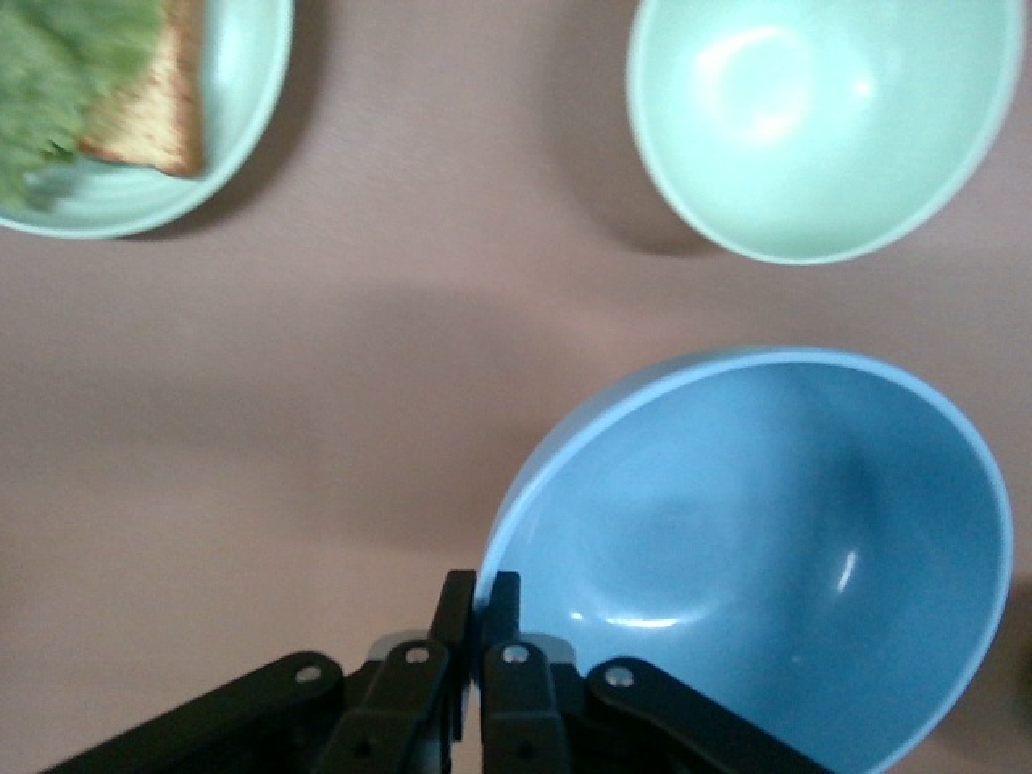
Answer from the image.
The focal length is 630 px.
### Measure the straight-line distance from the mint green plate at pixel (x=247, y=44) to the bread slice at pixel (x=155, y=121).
1.9 inches.

